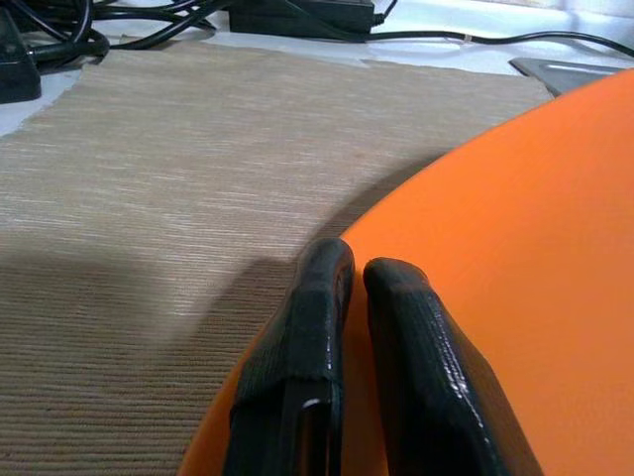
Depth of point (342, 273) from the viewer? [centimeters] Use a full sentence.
The distance between the lens and point (342, 273) is 9.3 cm.
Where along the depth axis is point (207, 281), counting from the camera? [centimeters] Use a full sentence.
The distance between the lens and point (207, 281) is 13.6 cm.
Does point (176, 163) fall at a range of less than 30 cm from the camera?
yes
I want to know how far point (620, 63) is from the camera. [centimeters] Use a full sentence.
Point (620, 63) appears at a camera distance of 42.2 cm.
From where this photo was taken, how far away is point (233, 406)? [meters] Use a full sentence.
Point (233, 406) sits 0.063 m from the camera.
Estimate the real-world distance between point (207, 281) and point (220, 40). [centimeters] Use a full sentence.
The vector from point (207, 281) to point (220, 40) has a length of 29.3 cm.
